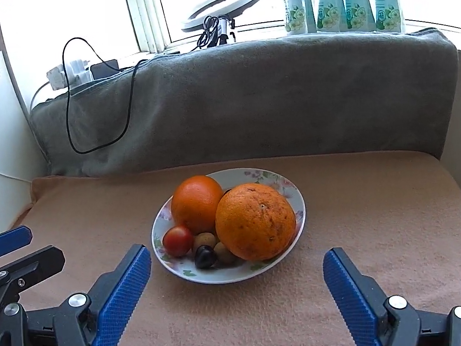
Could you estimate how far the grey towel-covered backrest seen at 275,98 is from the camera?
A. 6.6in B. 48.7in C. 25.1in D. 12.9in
D. 12.9in

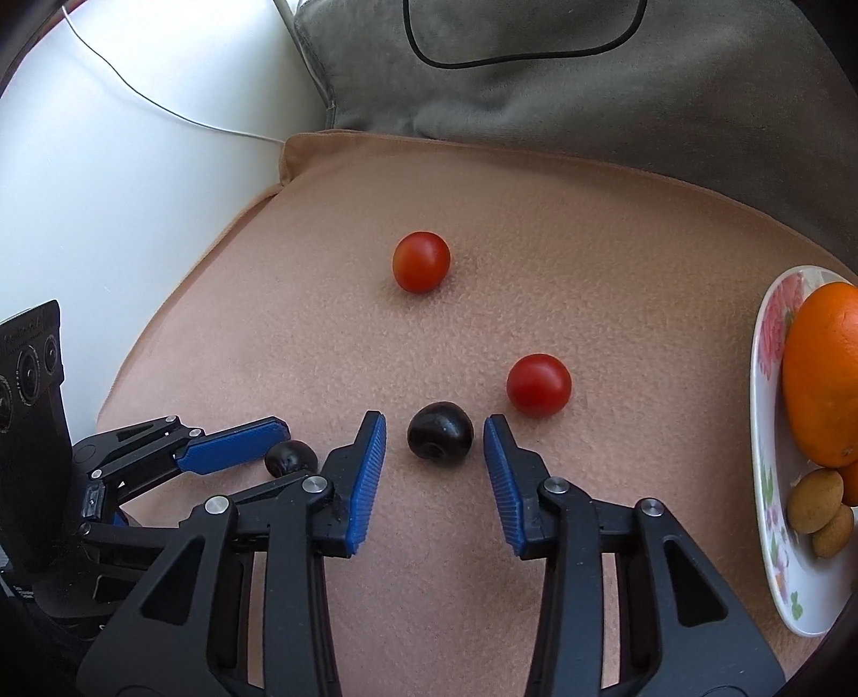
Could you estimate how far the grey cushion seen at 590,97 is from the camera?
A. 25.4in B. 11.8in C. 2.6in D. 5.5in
D. 5.5in

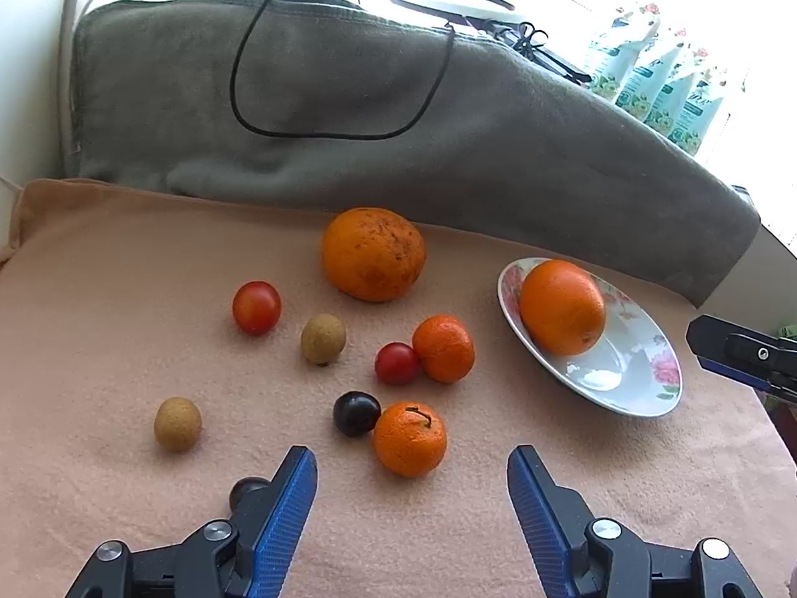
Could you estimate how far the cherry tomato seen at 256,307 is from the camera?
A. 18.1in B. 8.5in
B. 8.5in

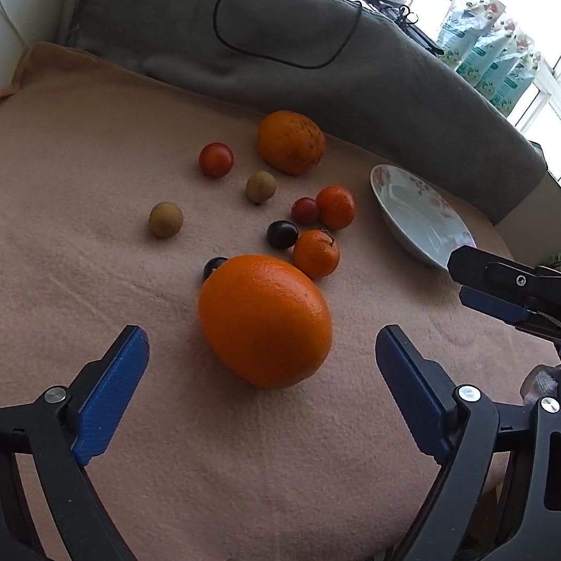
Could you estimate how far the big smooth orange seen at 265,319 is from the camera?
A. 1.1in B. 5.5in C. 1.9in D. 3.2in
B. 5.5in

